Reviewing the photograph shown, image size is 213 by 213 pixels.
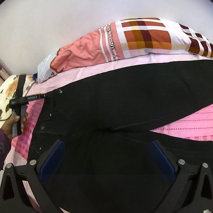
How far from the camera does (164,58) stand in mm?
296

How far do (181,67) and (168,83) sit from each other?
105 mm

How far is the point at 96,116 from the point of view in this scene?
9.29 inches

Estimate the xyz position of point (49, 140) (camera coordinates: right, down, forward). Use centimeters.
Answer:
(-15.9, 9.2, 24.2)

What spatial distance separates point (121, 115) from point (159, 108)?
0.09 m

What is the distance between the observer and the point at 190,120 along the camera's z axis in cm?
16.2

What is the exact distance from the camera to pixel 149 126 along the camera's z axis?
18.8 centimetres

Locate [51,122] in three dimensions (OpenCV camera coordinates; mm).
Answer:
(-167, 48, 275)

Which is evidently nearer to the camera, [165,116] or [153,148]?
[153,148]

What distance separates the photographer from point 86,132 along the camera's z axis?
0.22 metres

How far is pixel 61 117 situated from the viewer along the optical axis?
27.1cm

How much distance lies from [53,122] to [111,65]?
0.27 m

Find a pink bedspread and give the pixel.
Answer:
[206, 118]

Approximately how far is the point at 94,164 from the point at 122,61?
1.116ft

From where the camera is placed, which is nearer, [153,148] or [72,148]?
[153,148]

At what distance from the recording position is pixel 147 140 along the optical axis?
174 mm

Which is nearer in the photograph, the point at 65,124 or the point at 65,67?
the point at 65,124

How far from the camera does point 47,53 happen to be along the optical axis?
19.56 inches
